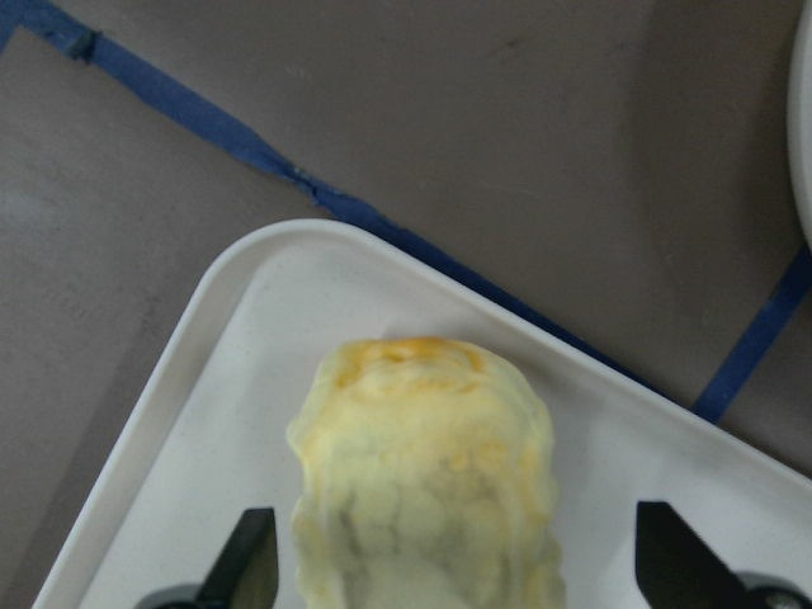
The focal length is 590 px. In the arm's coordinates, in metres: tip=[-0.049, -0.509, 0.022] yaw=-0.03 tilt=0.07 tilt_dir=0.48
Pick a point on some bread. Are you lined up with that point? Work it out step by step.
Bread: pixel (421, 437)
Spot straight below the gripper: (452, 516)
Offset right in the picture ≈ -0.009 m
Offset up in the picture ≈ 0.028 m
Picture right, in the arm's axes = (cos(yaw), sin(yaw)) = (cos(-0.03), sin(-0.03)) = (1.000, -0.030)
Picture up, in the arm's axes = (-sin(yaw), cos(yaw)) = (0.030, 1.000)
Move = offset right × picture right + offset up × picture up = -0.009 × (1.000, -0.030) + 0.028 × (0.030, 1.000) = (-0.008, 0.028) m
Goal = tip + move = (-0.049, -0.509) + (-0.008, 0.028) = (-0.057, -0.481) m
Distance to move = √((-0.008)² + 0.028²) = 0.029 m
Lined up (within 0.02 m)? 0.029 ≥ 0.02, so no
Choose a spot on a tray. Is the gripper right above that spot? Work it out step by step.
Tray: pixel (302, 286)
Spot straight below the gripper: (452, 516)
Offset right in the picture ≈ -0.040 m
Offset up in the picture ≈ 0.063 m
Picture right, in the arm's axes = (cos(yaw), sin(yaw)) = (cos(-0.03), sin(-0.03)) = (1.000, -0.030)
Picture up, in the arm's axes = (-sin(yaw), cos(yaw)) = (0.030, 1.000)
Move = offset right × picture right + offset up × picture up = -0.040 × (1.000, -0.030) + 0.063 × (0.030, 1.000) = (-0.038, 0.064) m
Goal = tip + move = (-0.049, -0.509) + (-0.038, 0.064) = (-0.087, -0.445) m
Distance to move = √((-0.038)² + 0.064²) = 0.074 m
Lined up (within 0.02 m)? 0.074 ≥ 0.02, so no
